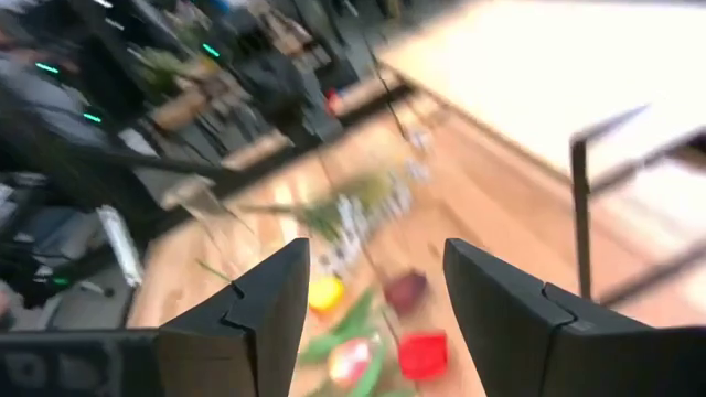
the red tulip seen at column 420, row 353 forward offset from the fingertips along the approach axis - 139 mm
the red tulip seen at column 420, row 353 left-right relation to gripper - right
